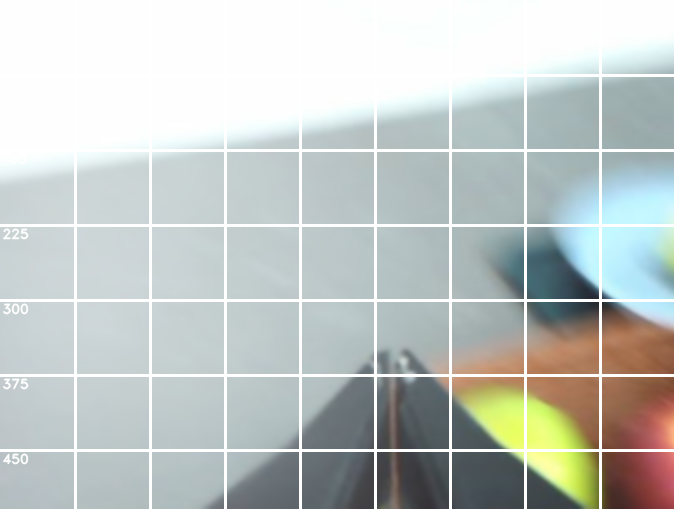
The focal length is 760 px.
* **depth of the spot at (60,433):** 478 millimeters.
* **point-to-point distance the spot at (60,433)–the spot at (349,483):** 433 millimeters.
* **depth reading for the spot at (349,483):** 88 millimeters.
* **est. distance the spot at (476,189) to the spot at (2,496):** 435 millimeters.
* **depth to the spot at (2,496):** 442 millimeters.
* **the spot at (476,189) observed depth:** 679 millimeters.
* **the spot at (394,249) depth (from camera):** 611 millimeters.
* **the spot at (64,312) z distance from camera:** 580 millimeters.
